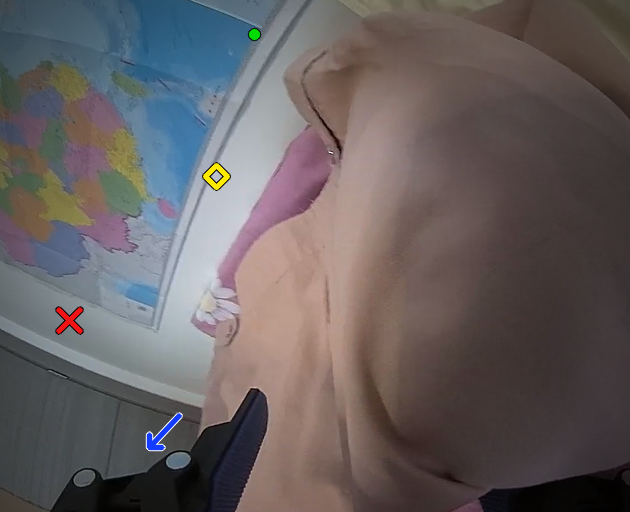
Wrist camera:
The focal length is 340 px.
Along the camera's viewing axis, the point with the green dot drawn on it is 23.6 cm out.
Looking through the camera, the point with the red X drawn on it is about 88.4 cm away.
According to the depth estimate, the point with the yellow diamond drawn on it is 37.3 cm from the camera.
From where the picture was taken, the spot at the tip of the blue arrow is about 116.2 cm away.
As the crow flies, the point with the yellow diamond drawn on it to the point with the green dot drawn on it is 17.5 cm.
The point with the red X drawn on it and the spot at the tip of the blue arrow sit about 66.5 cm from each other.
